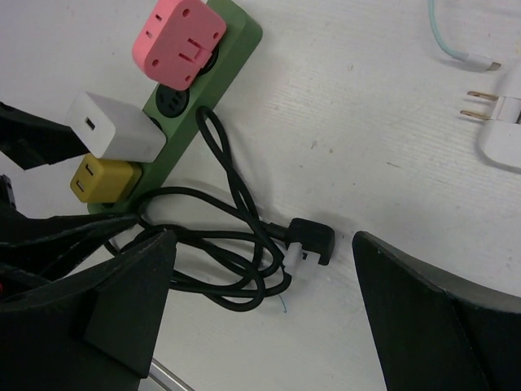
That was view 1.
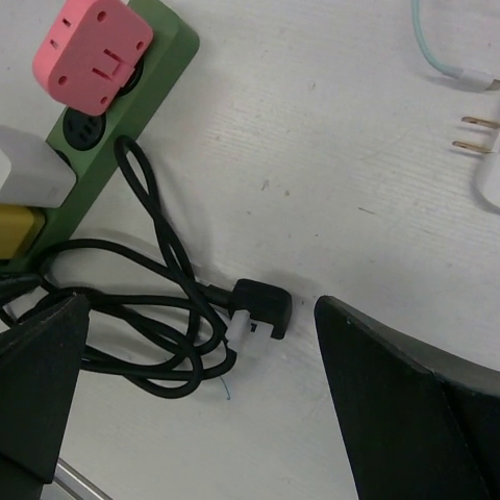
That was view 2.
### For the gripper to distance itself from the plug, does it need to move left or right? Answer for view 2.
Right.

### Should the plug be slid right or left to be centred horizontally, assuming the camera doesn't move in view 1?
Right.

